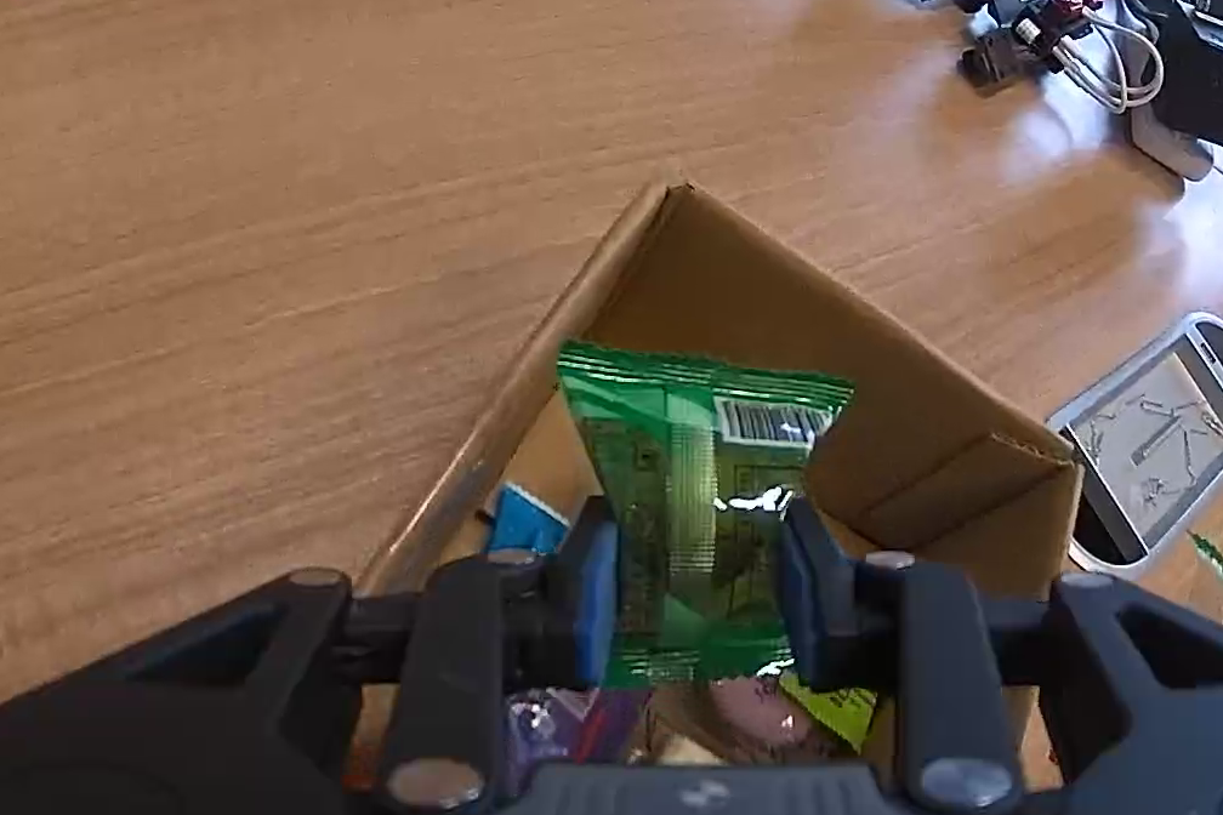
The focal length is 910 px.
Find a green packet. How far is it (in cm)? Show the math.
Location: (700, 449)
Opposite edges: (664, 680), (707, 359)
Apparent size = sqrt((707 - 664)**2 + (680 - 359)**2) = 324 px
True size ~ 5.6 cm
Depth = focal length * true size / apparent size = 910 * 5.6 / 324 = 15.7 cm
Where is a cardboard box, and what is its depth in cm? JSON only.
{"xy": [929, 466], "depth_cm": 28.6}
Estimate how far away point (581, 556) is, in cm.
11.4
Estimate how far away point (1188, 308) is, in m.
0.51
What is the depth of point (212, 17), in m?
0.35
